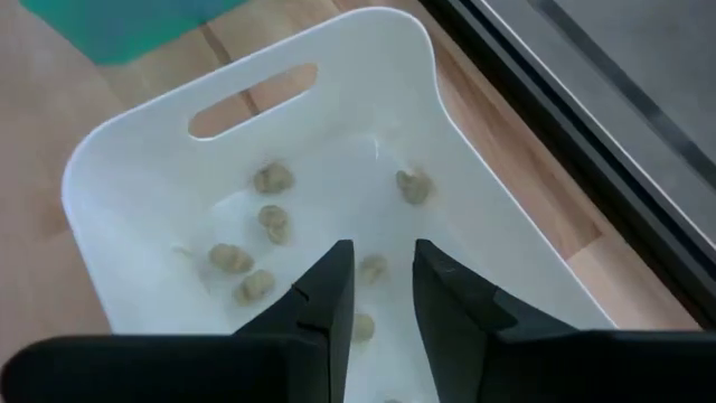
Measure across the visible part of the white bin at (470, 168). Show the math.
Physical size ≈ 13.9 cm
Edges: (111, 329), (487, 166)
Size in the image = sqrt((487 - 111)^2 + (329 - 166)^2) = 410 px
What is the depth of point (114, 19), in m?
0.199
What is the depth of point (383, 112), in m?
0.189
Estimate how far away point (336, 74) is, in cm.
15.7
